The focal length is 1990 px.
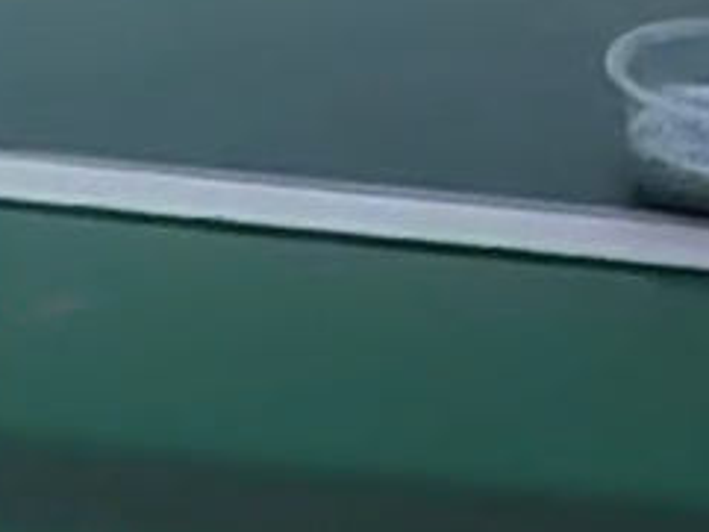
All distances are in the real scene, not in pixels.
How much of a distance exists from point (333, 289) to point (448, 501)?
0.126 meters

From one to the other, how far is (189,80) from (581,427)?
1.272ft

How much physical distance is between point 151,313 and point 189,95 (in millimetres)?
188

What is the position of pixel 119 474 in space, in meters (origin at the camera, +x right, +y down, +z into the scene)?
(-0.132, 0.118, 1.138)

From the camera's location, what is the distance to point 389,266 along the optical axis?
1.018m

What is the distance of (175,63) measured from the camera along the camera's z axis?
1.237m

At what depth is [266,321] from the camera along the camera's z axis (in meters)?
1.069

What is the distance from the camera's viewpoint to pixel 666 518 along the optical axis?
958mm

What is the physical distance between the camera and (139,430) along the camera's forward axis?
3.700 feet

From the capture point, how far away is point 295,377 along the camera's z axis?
106.6cm

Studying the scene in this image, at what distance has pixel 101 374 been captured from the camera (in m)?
1.132

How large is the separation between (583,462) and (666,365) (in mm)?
73

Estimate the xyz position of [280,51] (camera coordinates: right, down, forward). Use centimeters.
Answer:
(-4.4, -13.1, 121.9)

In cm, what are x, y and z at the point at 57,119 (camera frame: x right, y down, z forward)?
(-18.3, -9.1, 125.3)

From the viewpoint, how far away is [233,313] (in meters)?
1.078

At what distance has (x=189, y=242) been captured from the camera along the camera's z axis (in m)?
1.085
